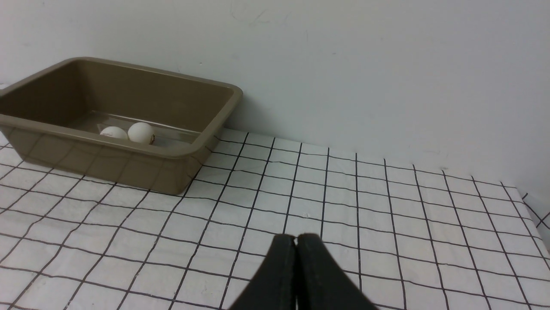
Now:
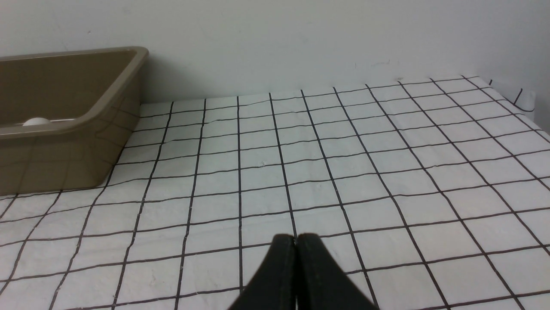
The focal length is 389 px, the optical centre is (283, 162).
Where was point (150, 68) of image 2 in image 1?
[238, 102]
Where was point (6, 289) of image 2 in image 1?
[100, 261]
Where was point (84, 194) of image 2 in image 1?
[166, 199]
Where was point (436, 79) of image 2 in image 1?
[476, 179]
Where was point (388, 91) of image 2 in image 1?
[430, 178]
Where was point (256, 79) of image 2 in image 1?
[321, 134]
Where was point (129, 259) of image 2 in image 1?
[190, 266]
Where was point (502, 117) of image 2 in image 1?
[521, 236]
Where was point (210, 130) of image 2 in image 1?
[272, 169]
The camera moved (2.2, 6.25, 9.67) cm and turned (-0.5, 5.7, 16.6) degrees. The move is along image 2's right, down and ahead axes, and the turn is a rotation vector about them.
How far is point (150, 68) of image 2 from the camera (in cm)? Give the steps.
Same point in image 1: (238, 102)
Lens distortion: small
Corrected for the turn = (238, 102) rotated by (0.5, -5.7, -16.6) degrees = (182, 119)
Shift in y = 119 - 68 = 51 px
Pixels from centre = 119 - 162 = -43 px
Depth = (focal length * move down - pixels from centre * move ahead) / shift = (389 * 6.25 - (-43) * 9.67) / 51 = (2431.25 - (-415.81)) / 51 = 2847.06 / 51 = 55.8 cm
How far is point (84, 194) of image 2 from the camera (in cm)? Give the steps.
Same point in image 1: (166, 199)
Lens distortion: small
Corrected for the turn = (166, 199) rotated by (0.5, -5.7, -16.6) degrees = (139, 235)
Shift in x = 139 - 84 = 55 px
Pixels from centre = 139 - 283 = -144 px
Depth = (focal length * move right - pixels from centre * move ahead) / shift = (389 * 2.2 - (-144) * 9.67) / 55 = (855.8 - (-1392.48)) / 55 = 2248.28 / 55 = 40.9 cm
